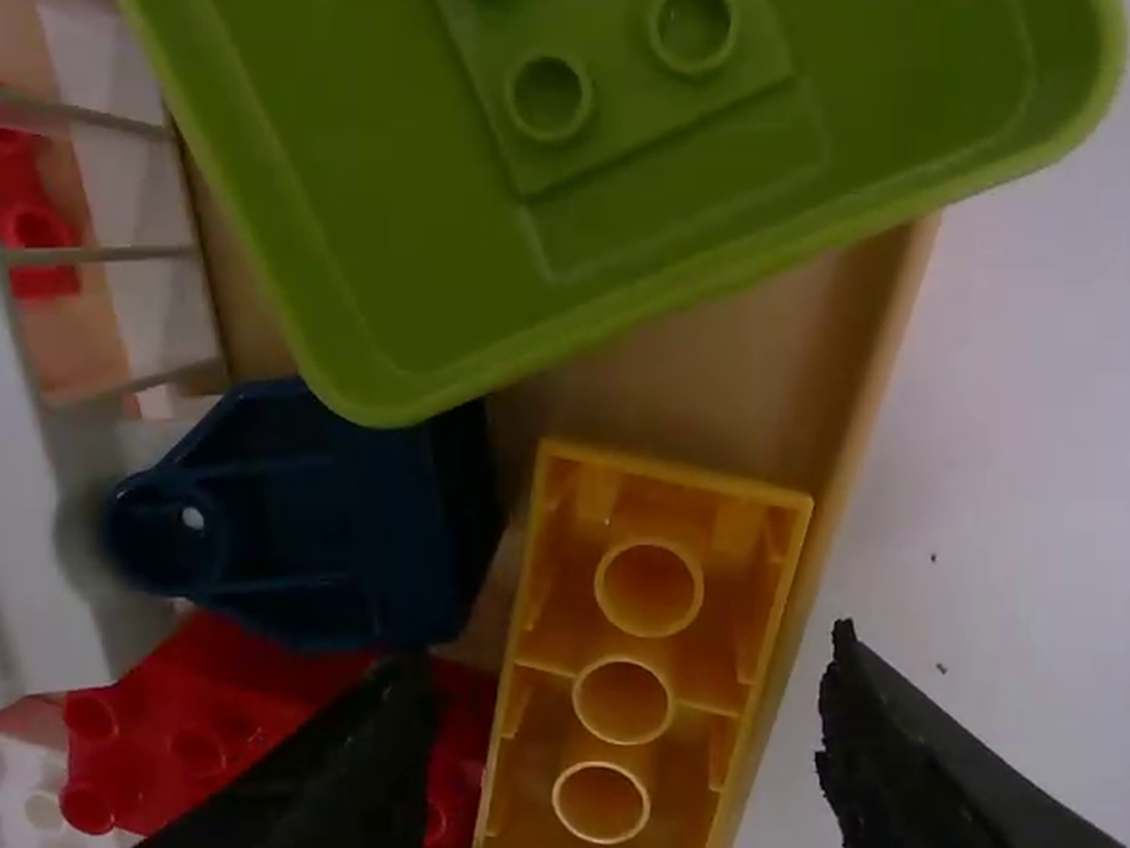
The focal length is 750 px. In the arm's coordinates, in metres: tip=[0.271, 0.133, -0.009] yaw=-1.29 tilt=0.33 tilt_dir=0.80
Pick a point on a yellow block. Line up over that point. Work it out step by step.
Yellow block: pixel (651, 672)
Going straight down, the gripper lands at: (624, 685)
Offset right in the picture ≈ 0.003 m
Offset up in the picture ≈ 0.003 m
Picture right, in the arm's axes = (cos(yaw), sin(yaw)) = (cos(-1.29), sin(-1.29)) = (0.277, -0.961)
Picture up, in the arm's axes = (-sin(yaw), cos(yaw)) = (0.961, 0.277)
Move = offset right × picture right + offset up × picture up = 0.003 × (0.277, -0.961) + 0.003 × (0.961, 0.277) = (0.004, -0.002) m
Target = tip + move = (0.271, 0.133) + (0.004, -0.002) = (0.275, 0.131) m
Length of the move = √(0.004² + (-0.002)²) = 0.004 m
Already lined up (within 0.02 m)? 0.004 < 0.02, so yes
